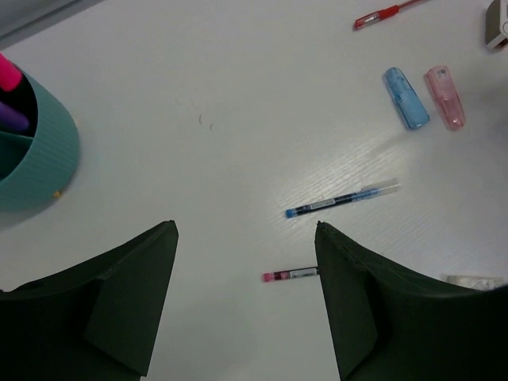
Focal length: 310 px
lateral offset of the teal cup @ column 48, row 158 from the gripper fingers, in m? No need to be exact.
0.19 left

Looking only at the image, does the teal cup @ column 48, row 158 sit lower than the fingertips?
no

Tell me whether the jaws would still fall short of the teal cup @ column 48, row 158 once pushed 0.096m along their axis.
yes

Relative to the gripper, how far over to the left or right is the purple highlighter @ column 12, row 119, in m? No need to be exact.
0.20 left

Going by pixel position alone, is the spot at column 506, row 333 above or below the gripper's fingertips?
below

